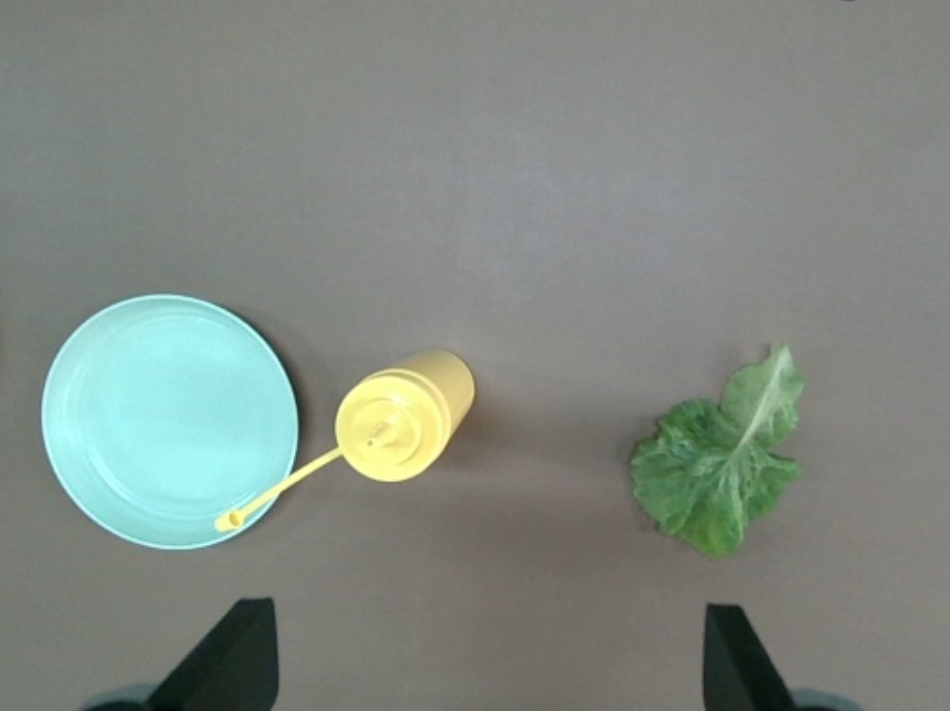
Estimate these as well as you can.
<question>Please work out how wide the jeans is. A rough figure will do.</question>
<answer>I can't find the jeans in this picture.</answer>
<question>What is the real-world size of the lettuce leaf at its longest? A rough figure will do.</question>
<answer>17cm</answer>
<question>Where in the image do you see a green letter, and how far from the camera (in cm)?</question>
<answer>No green letter in view, so I can't say.</answer>
